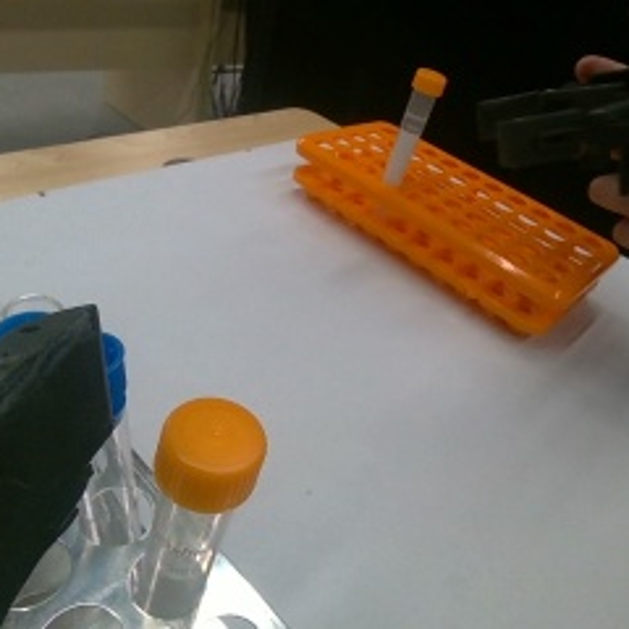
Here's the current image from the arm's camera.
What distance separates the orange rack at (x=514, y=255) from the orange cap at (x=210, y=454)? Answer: approximately 327 mm
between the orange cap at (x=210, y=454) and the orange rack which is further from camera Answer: the orange rack
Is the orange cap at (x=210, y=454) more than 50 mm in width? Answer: nope
